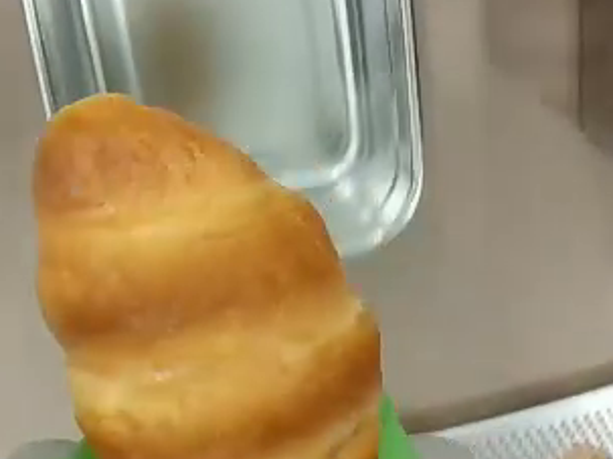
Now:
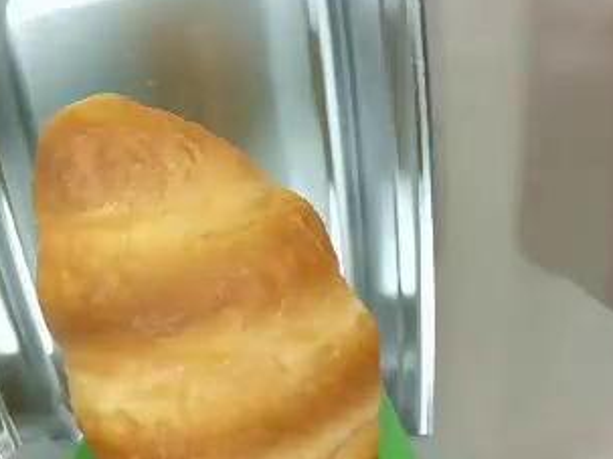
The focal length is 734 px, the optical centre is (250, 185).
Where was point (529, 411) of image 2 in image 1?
[511, 226]
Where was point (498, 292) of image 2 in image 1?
[473, 104]
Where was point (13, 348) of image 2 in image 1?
hidden
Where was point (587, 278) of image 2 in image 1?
[546, 98]
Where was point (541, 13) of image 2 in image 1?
out of view
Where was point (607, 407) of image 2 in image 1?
[581, 230]
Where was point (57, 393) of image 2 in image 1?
hidden
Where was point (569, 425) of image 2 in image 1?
[548, 246]
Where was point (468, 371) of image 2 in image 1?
[454, 179]
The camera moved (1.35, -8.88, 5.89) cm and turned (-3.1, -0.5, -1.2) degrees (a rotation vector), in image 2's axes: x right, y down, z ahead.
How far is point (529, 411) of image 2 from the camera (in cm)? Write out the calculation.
In image 1: (511, 226)
Lens distortion: too large to triangulate
Depth by eye ≈ 27.8 cm
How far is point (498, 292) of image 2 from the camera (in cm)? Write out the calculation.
In image 1: (473, 104)
Lens distortion: too large to triangulate
Depth by eye ≈ 25.3 cm
